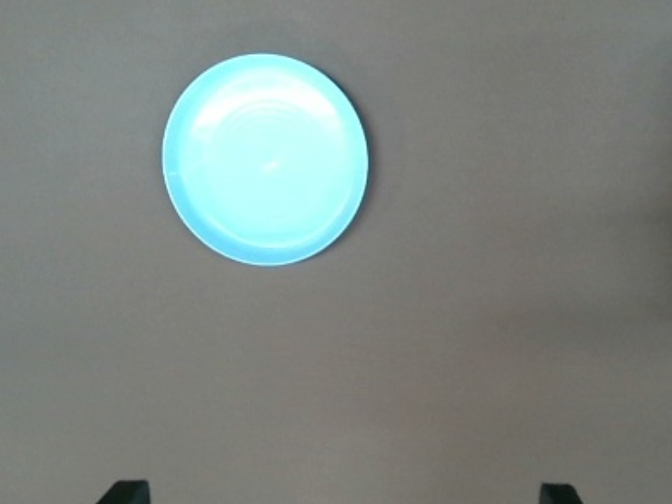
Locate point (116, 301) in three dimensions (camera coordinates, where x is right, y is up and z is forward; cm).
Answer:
(-21.2, -4.8, 65.4)

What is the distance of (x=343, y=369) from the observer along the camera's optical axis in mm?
632

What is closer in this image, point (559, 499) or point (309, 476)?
point (559, 499)

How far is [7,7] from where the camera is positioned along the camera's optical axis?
621 millimetres

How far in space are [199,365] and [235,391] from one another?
0.043 meters

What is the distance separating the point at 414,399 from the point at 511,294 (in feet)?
0.451

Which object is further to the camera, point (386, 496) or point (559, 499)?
point (386, 496)

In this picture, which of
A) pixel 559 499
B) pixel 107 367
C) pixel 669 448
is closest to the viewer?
pixel 559 499

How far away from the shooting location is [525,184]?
57.8cm

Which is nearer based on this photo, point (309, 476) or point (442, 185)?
point (442, 185)

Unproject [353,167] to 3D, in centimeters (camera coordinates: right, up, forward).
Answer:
(1.7, 7.5, 58.8)

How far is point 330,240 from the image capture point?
1.966 feet

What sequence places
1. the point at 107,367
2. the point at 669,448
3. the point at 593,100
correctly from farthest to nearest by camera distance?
the point at 107,367, the point at 669,448, the point at 593,100

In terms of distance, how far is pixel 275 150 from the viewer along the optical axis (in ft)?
1.976

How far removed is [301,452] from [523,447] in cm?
21.8

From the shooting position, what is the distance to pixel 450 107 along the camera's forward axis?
57.7 cm

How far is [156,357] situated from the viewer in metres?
0.658

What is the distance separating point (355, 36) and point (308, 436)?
0.380 metres

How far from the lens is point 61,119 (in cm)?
63.2

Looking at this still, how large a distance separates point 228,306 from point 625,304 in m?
0.371

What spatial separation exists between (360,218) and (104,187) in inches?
9.60

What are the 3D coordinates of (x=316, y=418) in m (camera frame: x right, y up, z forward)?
(-0.018, -0.163, 0.644)

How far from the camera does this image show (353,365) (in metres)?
0.630
